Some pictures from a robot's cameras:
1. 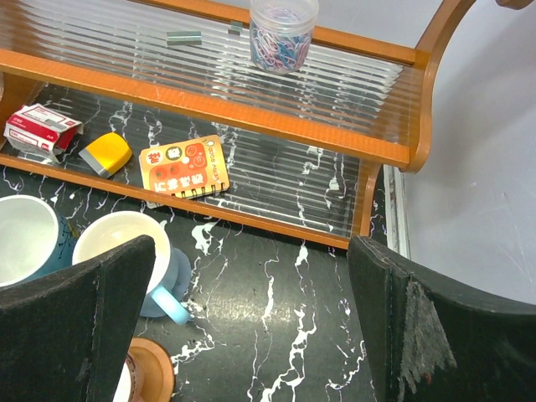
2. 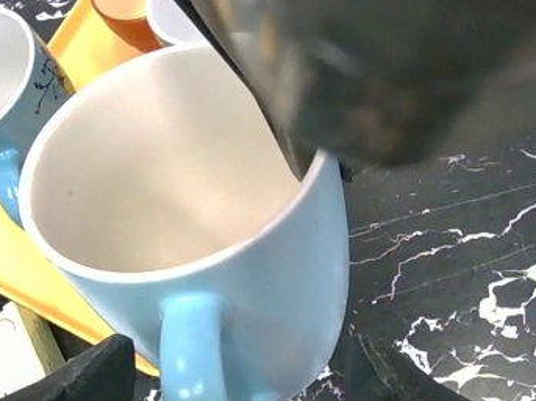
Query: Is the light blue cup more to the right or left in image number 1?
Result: Left
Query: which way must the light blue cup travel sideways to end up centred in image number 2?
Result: Right
